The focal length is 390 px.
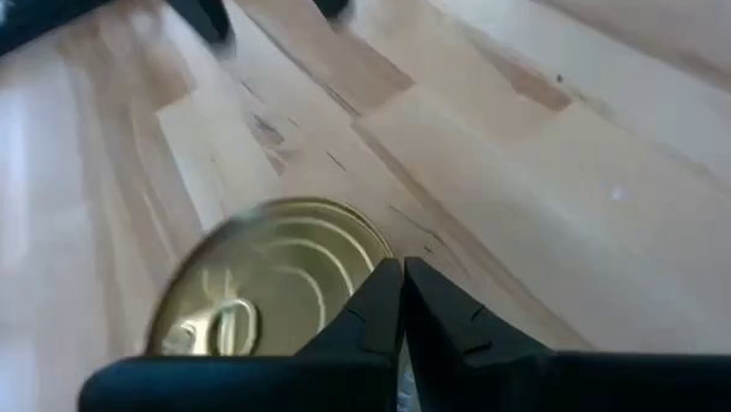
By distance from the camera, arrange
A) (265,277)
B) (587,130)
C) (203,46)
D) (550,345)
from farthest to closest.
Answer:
(203,46) > (587,130) > (265,277) > (550,345)

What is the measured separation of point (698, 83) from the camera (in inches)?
6.76

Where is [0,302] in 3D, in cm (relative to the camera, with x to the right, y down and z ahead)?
(-17.9, 4.7, 19.2)

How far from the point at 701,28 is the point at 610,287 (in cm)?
14.9

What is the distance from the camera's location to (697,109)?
0.16 m

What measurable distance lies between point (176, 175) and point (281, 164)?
6.2 cm

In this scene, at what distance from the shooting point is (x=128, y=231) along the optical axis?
200 mm

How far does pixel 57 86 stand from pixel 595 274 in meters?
0.38

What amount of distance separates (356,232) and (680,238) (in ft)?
0.38

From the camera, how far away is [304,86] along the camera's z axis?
9.20 inches

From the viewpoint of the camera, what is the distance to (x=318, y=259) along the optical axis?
0.15 metres

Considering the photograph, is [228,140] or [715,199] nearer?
[715,199]

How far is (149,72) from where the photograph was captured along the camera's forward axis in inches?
11.19

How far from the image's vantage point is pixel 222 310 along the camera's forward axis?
0.15 m

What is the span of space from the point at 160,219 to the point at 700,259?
22.9 centimetres

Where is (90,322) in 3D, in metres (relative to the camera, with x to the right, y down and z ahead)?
(-0.122, 0.052, 0.174)

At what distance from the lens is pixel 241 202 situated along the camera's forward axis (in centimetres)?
19.3

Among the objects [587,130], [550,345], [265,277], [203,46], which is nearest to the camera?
[550,345]

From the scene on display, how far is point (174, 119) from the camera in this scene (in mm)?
245

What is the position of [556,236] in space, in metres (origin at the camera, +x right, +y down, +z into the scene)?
(0.072, 0.011, 0.148)

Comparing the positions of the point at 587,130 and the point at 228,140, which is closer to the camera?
the point at 587,130

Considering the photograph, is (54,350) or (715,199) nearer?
(715,199)

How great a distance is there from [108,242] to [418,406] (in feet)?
0.56
